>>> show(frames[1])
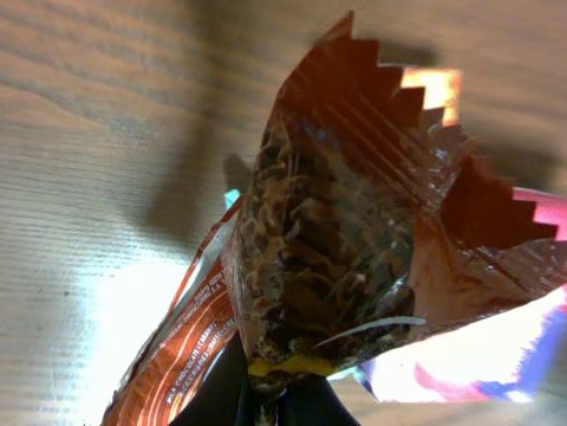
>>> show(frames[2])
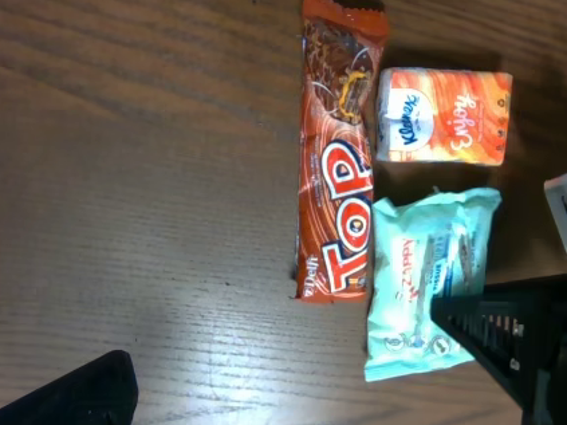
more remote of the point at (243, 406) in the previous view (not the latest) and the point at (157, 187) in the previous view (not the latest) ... The point at (157, 187) in the previous view (not the latest).
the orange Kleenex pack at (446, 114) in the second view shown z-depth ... 235 millimetres.
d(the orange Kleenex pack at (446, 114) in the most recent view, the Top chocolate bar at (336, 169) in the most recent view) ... 69 millimetres.
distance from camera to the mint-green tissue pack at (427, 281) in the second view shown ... 250 millimetres.
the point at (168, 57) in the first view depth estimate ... 185 millimetres.
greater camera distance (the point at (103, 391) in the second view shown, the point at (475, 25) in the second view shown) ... The point at (475, 25) in the second view shown.
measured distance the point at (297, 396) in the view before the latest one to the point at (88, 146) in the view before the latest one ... 173 millimetres.
